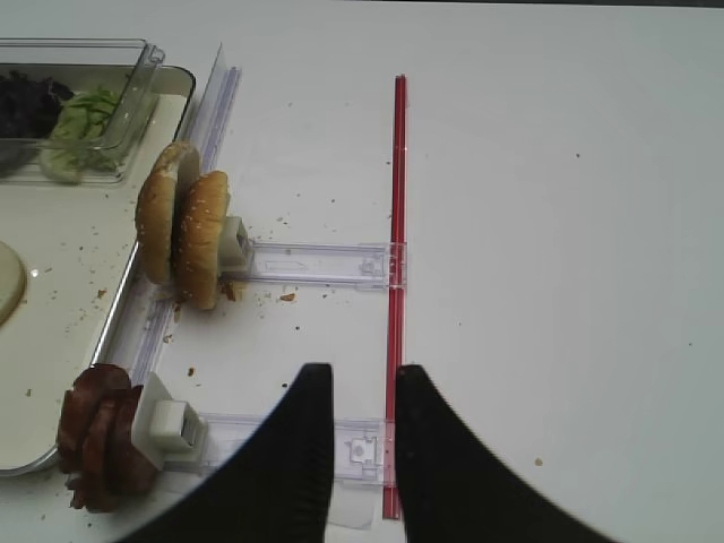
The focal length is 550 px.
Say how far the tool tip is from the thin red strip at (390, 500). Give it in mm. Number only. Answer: 223
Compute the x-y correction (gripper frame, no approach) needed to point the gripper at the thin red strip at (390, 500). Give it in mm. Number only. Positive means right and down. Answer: 16, 171
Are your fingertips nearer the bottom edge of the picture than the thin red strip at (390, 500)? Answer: no
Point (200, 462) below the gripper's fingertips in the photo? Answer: yes
